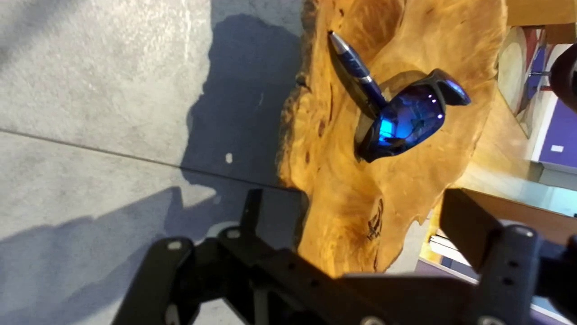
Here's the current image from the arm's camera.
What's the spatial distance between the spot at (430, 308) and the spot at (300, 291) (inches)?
1.3 in.
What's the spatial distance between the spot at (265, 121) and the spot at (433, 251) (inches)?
109.2 in.
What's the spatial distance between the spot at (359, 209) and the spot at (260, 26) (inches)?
5.5 in.
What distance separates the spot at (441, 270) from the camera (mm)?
1130 mm.
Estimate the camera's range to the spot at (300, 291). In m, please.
0.082 m.
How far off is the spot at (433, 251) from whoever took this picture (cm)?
262.4 cm.
